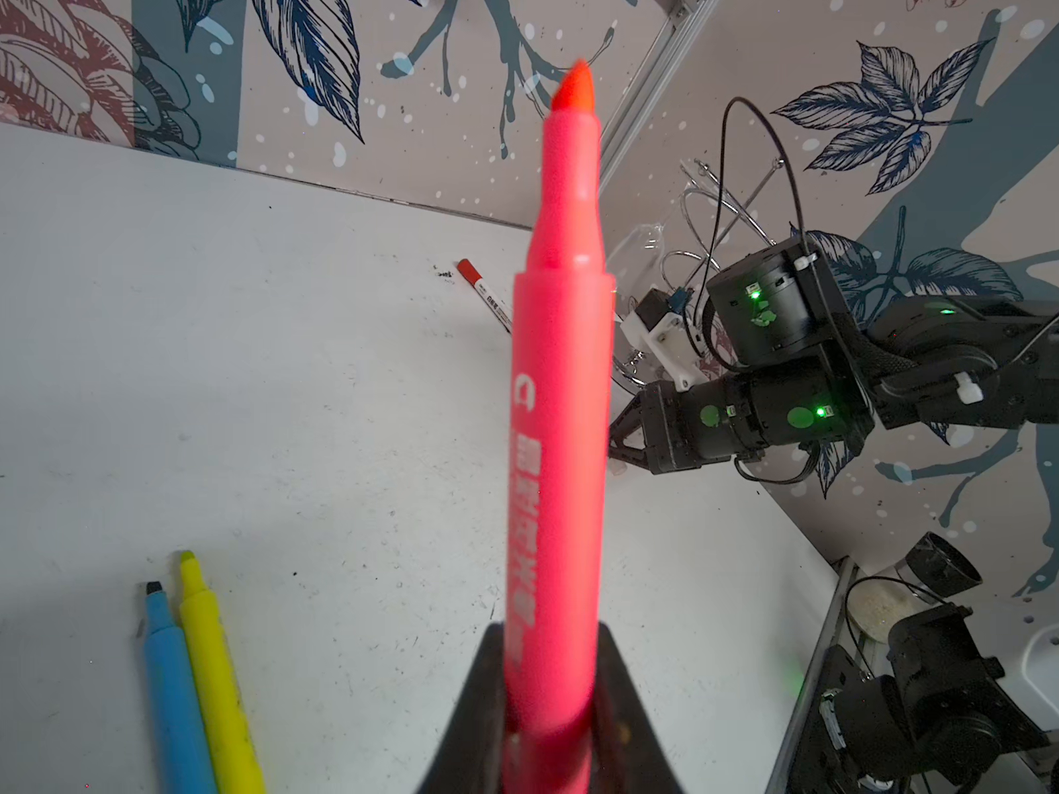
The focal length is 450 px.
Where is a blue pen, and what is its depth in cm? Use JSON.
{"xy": [178, 718], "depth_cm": 19.1}
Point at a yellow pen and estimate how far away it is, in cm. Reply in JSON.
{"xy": [218, 685], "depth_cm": 20.4}
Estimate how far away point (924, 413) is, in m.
0.25
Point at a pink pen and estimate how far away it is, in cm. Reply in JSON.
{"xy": [562, 332], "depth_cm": 5.9}
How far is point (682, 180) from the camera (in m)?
0.76
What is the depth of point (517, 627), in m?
0.07
